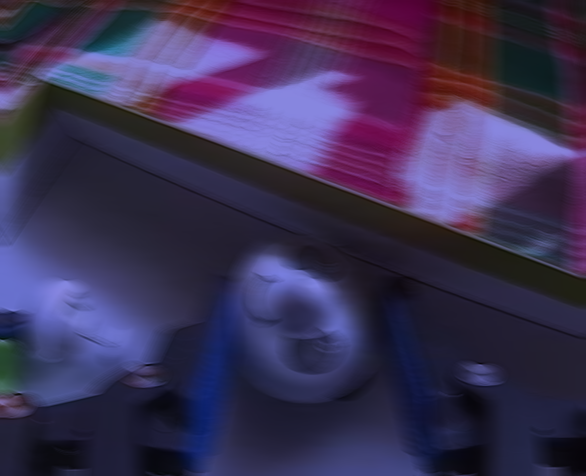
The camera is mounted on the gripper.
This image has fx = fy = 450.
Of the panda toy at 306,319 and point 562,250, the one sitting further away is point 562,250.
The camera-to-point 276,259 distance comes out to 11.6 cm.
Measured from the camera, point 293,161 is 15.6 cm away.
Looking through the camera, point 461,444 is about 6.9 cm away.
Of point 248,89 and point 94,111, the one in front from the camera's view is point 94,111.
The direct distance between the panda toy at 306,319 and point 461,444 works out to 4.8 cm.
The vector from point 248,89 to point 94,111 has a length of 6.4 cm.
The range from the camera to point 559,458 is 6.8 cm.
